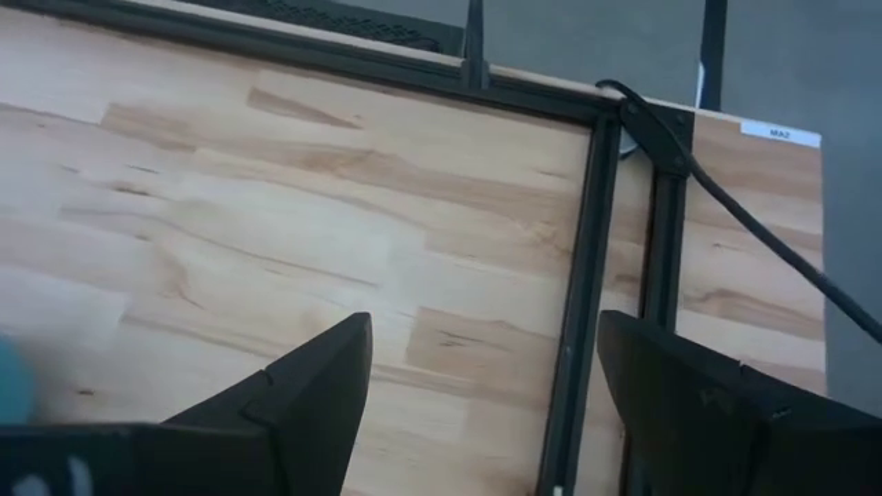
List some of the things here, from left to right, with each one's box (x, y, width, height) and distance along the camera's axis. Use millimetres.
- black metal frame: [0, 0, 695, 496]; 366 mm
- teal round object: [0, 336, 34, 88]; 306 mm
- black metal frame: [699, 0, 29, 112]; 1486 mm

